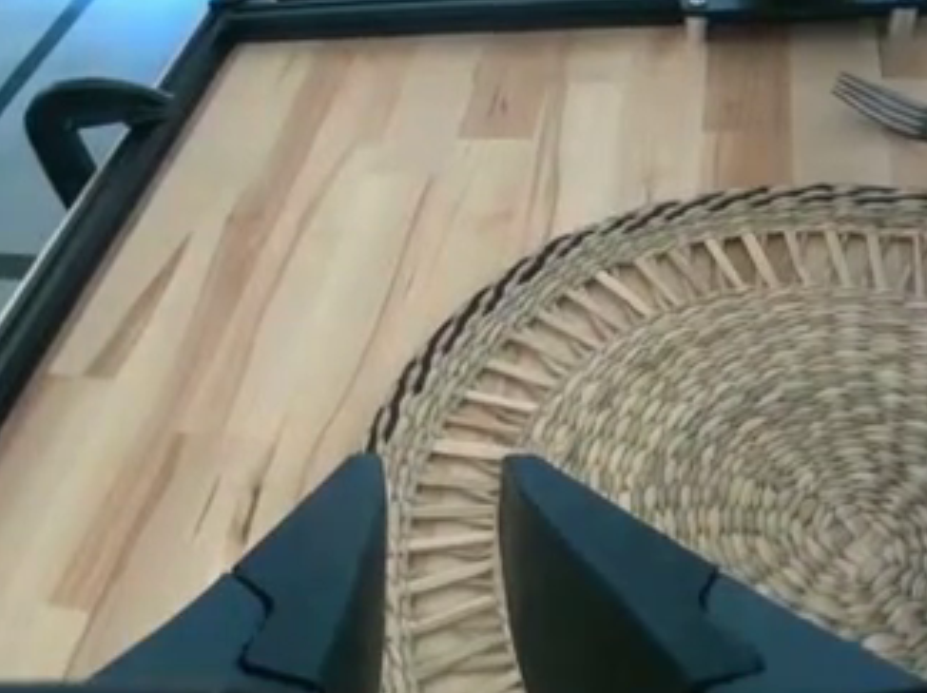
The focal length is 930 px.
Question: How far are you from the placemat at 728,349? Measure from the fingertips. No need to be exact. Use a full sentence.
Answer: The distance separating the placemat at 728,349 from the fingertips is 31 centimetres.

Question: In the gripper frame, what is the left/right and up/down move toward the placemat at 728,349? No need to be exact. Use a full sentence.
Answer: It's 14 centimetres right and 8 centimetres down in the gripper's frame.

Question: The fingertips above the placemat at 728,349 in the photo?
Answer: No.

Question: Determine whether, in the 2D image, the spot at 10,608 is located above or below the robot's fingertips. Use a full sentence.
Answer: The spot at 10,608 appears below the robot's fingertips in the 2D image.

